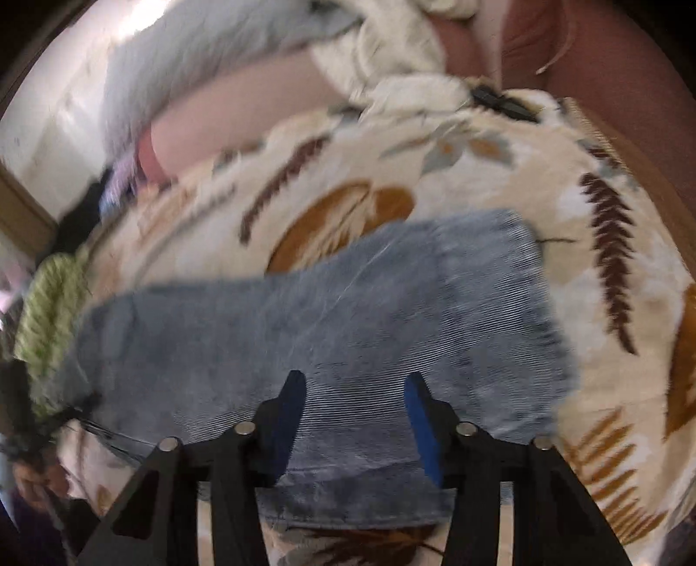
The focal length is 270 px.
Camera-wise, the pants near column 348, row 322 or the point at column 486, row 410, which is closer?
the point at column 486, row 410

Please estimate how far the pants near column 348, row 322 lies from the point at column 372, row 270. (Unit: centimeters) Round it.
4 centimeters

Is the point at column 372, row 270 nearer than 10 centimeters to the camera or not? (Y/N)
N

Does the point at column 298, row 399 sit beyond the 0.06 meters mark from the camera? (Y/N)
Y

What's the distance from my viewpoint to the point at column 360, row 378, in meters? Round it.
0.16 meters

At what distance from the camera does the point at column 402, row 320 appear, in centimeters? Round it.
17 centimeters

